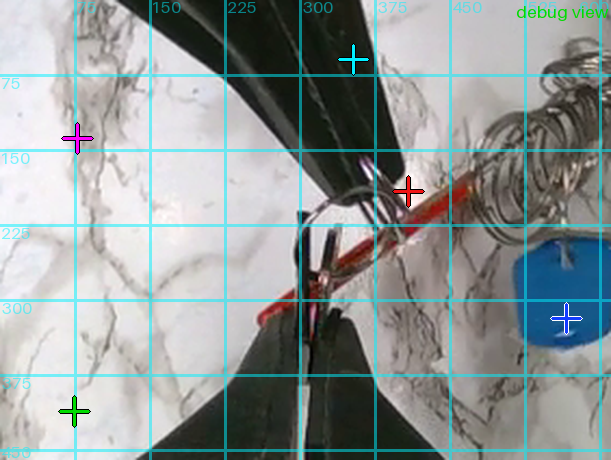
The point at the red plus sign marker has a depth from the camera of 28.7 centimeters.
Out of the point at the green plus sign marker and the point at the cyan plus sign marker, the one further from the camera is the point at the green plus sign marker.
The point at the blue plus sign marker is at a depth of 22.5 centimeters.
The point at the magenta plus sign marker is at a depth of 34.3 centimeters.
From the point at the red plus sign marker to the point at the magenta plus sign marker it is 13.9 centimeters.
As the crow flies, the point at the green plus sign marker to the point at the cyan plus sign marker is 21.9 centimeters.
